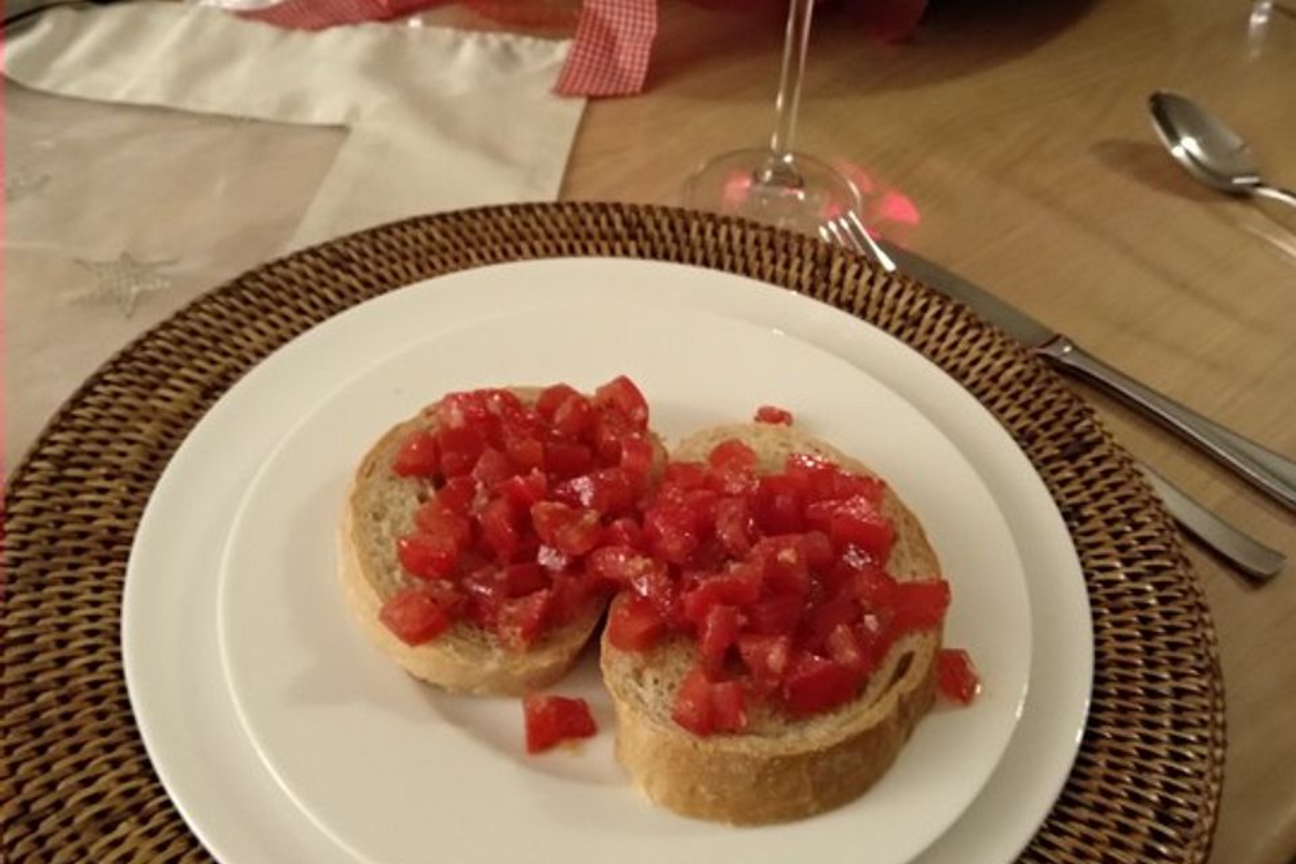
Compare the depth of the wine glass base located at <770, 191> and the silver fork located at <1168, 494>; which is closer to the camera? the silver fork
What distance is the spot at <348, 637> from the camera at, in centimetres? 56.6 centimetres
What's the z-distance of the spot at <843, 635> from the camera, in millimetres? 546 millimetres
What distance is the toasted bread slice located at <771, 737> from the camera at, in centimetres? 53.5 centimetres
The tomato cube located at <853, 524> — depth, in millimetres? 566 millimetres
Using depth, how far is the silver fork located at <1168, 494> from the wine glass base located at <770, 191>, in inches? 8.2 inches
